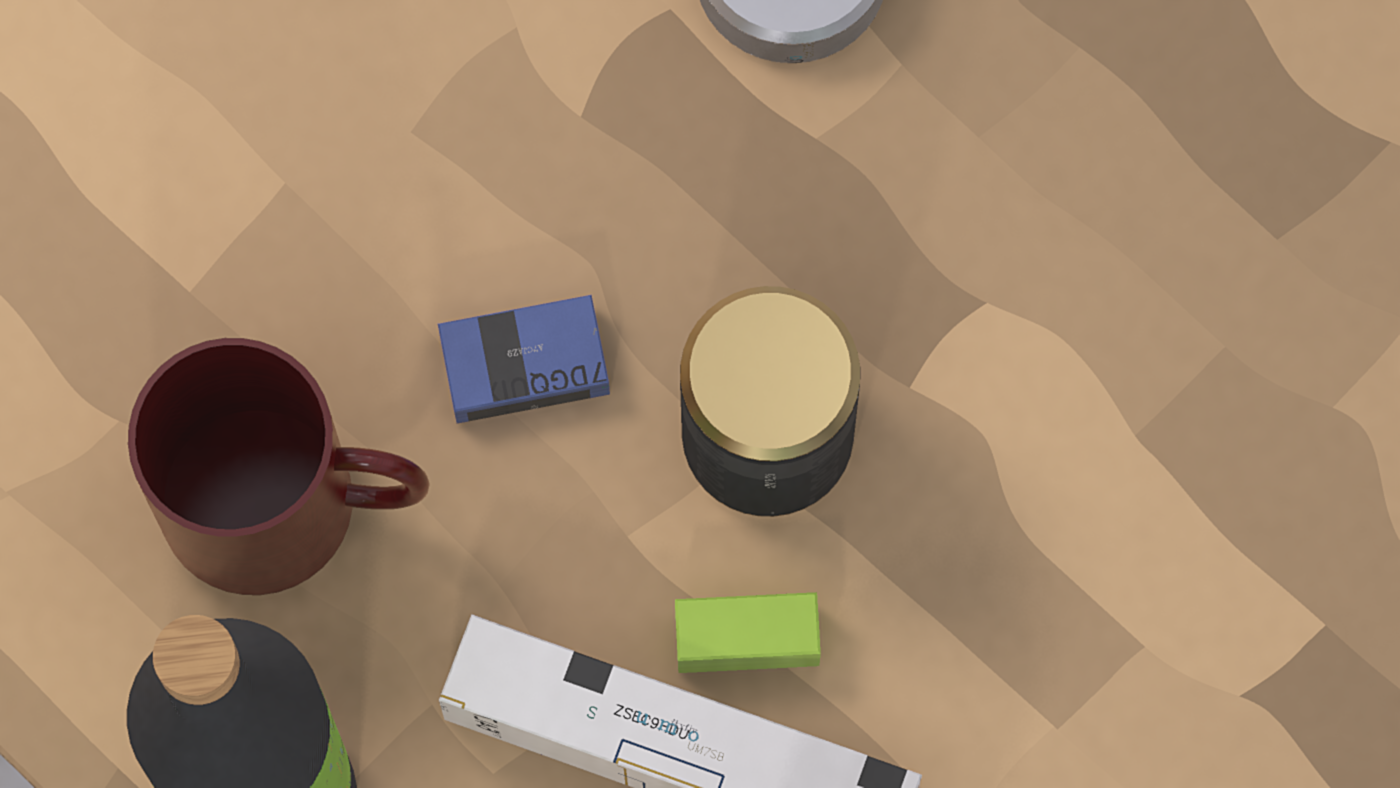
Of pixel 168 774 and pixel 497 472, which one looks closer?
pixel 168 774

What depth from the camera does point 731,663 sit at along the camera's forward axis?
207.7 centimetres

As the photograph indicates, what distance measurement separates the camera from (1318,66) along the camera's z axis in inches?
85.00

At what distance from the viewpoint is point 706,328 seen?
2016mm

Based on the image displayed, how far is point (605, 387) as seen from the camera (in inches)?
83.03

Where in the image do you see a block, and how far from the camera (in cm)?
[747,632], 206.8 cm

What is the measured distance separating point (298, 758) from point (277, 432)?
0.853 ft

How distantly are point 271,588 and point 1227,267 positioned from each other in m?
0.436

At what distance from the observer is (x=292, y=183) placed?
7.045 ft

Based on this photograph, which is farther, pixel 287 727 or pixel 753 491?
pixel 753 491

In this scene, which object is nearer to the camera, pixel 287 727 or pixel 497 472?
pixel 287 727

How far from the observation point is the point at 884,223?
84.32 inches

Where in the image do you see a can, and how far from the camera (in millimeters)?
(769, 400), 2008 millimeters

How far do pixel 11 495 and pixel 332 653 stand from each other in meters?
0.156

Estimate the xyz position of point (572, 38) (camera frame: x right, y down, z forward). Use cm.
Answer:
(-5.6, -15.6, 216.4)

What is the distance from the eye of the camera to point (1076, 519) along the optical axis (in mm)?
2108

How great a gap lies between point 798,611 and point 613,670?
8.4 centimetres

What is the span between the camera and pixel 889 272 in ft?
7.009

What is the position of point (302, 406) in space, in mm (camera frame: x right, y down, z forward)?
(-168, 5, 2081)
